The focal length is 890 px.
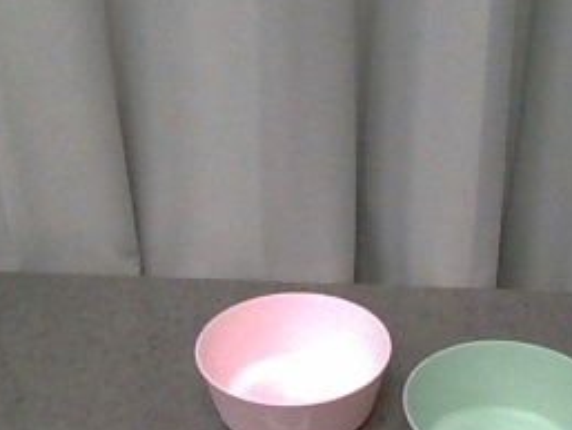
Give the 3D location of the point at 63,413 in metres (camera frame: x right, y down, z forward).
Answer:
(-0.140, 0.126, 0.561)

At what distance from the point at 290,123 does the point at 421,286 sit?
0.172 meters

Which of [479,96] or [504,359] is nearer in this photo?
[504,359]

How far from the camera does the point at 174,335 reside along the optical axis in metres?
0.637

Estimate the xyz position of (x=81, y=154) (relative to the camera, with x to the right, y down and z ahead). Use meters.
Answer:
(-0.152, -0.044, 0.676)

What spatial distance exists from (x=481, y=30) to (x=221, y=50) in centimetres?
17.8

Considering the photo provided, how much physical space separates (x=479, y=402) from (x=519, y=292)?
6.66 inches

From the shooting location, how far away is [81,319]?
661 millimetres

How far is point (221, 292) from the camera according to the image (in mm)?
687

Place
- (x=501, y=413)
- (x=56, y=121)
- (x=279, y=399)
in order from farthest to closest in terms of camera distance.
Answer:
(x=56, y=121) → (x=279, y=399) → (x=501, y=413)

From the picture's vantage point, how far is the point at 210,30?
2.041ft

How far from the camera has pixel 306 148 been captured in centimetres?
65.0

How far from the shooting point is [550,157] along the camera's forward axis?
665 millimetres

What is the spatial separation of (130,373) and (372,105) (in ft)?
0.846

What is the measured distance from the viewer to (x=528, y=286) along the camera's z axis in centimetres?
71.3

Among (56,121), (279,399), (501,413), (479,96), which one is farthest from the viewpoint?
(56,121)

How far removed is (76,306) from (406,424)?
278mm

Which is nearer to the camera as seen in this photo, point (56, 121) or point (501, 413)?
point (501, 413)

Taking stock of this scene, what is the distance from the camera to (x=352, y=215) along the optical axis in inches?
26.95

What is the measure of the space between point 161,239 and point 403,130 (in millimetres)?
213

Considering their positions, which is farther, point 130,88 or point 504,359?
point 130,88

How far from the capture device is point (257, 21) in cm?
60.9

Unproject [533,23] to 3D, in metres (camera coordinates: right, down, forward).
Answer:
(0.175, -0.135, 0.628)
